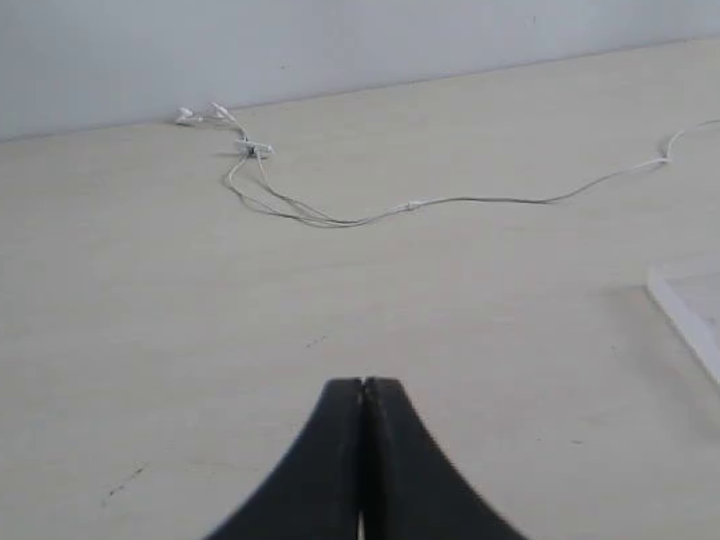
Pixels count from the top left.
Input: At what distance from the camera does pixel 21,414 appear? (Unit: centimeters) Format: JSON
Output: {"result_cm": 36.0}
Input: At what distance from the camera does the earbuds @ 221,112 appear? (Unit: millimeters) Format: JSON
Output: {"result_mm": 637}
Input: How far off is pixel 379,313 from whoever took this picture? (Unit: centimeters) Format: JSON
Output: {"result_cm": 39.0}
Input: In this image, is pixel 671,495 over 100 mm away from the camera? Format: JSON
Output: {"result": true}
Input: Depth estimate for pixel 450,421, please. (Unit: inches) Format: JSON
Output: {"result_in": 12.7}
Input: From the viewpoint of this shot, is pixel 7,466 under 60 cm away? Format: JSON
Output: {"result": true}
